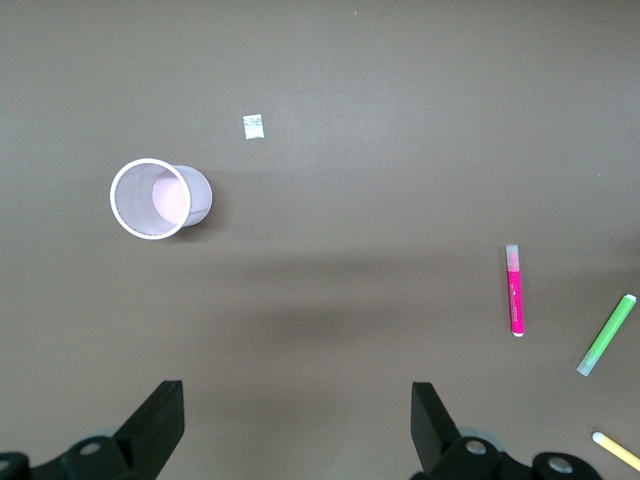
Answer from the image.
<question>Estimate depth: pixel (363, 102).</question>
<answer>19.9 in</answer>
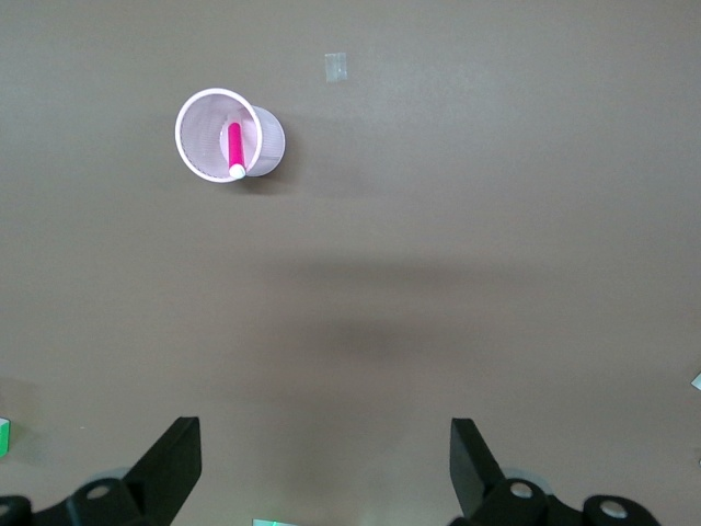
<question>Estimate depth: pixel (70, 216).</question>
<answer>22.2 in</answer>
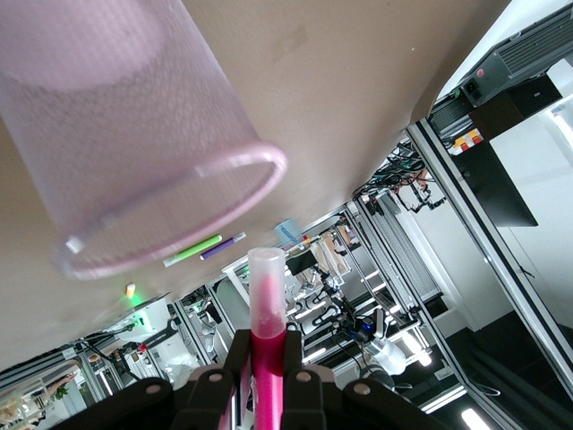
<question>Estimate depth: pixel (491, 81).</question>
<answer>24.2 in</answer>
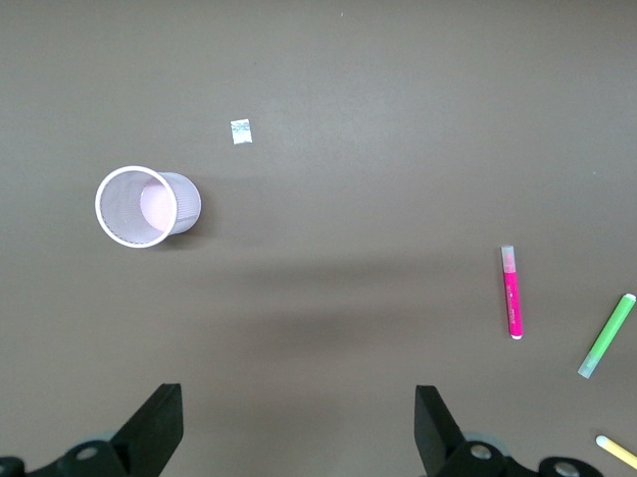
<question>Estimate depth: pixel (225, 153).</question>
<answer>20.6 in</answer>
